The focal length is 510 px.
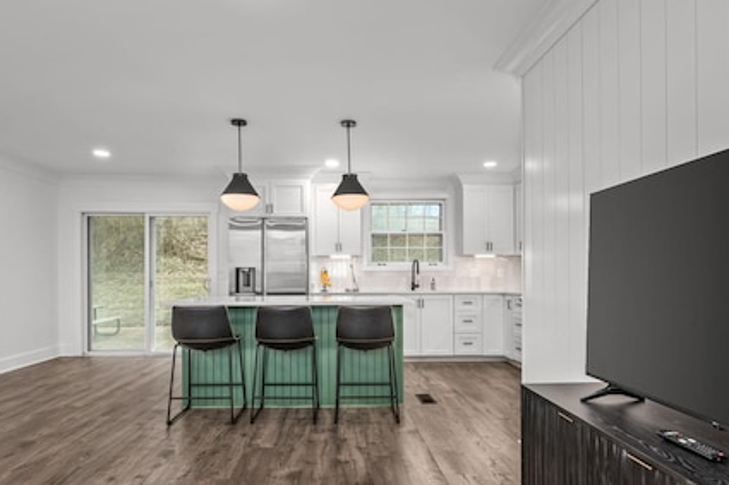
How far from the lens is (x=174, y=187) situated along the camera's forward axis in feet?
24.0

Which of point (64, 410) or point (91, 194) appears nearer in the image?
point (64, 410)

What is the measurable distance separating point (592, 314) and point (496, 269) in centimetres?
563

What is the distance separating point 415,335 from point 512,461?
12.6ft

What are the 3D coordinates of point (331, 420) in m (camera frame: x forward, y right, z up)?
(4.02, -0.27, -1.46)

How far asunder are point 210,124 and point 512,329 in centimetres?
460

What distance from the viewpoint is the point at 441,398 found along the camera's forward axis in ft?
15.9

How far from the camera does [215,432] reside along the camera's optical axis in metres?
3.67

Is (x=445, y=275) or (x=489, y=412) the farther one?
(x=445, y=275)

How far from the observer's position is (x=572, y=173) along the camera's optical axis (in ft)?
9.08

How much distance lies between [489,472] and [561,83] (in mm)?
2275

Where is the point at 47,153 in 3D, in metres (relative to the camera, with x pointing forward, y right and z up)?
(5.92, -3.76, 1.04)

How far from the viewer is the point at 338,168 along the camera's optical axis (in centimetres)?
684

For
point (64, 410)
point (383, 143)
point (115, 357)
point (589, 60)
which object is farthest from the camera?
point (115, 357)

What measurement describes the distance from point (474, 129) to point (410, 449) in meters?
3.21

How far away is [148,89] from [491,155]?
3.92m

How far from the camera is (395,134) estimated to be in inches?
208

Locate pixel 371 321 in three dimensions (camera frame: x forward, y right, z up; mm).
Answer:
(4040, 48, -643)

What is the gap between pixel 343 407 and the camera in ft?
14.5

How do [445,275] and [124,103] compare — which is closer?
[124,103]

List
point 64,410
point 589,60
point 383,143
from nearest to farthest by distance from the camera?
1. point 589,60
2. point 64,410
3. point 383,143

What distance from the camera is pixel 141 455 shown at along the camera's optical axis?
3.17 m

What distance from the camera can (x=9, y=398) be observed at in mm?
4591
